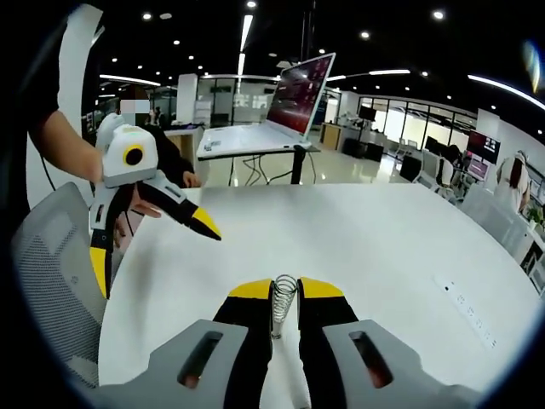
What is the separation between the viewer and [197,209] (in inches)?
8.47

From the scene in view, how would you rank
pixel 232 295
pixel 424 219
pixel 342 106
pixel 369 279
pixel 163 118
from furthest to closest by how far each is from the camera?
pixel 342 106
pixel 163 118
pixel 424 219
pixel 369 279
pixel 232 295

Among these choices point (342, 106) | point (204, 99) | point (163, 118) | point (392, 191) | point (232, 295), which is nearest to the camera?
point (232, 295)

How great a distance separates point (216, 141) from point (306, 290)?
0.43 meters

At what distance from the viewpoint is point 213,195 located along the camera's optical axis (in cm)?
47.5

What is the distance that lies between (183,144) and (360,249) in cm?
194.8

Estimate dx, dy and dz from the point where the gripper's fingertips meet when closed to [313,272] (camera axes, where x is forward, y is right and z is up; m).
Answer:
(0.148, 0.051, -0.053)

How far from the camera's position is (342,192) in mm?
577

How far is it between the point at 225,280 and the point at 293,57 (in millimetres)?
5448

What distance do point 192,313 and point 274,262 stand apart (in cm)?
15.5

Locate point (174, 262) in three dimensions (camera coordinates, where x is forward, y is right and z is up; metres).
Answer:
(0.252, -0.174, -0.102)

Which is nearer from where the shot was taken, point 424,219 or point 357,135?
point 424,219

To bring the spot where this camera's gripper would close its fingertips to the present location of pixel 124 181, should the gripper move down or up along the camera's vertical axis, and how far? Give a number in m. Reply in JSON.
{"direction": "up", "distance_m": 0.086}

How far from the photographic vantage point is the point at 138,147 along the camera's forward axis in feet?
0.48

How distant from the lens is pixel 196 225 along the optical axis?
0.21 m

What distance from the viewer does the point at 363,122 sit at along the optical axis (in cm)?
446.7

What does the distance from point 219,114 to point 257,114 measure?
1.24m

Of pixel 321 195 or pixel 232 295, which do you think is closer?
pixel 232 295

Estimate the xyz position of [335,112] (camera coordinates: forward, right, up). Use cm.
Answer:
(539.3, 187.5, 302.9)

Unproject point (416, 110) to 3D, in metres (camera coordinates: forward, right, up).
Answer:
(3.900, 4.305, 2.861)

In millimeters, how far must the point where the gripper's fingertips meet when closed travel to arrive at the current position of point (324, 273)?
172

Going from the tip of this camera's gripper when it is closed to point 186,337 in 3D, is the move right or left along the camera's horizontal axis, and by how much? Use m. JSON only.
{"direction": "left", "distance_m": 0.038}

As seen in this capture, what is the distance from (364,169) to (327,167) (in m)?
1.05

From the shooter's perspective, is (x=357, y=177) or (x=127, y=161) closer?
(x=127, y=161)

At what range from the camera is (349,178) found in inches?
120.58

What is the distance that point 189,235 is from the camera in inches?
12.53

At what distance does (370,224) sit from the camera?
41.2cm
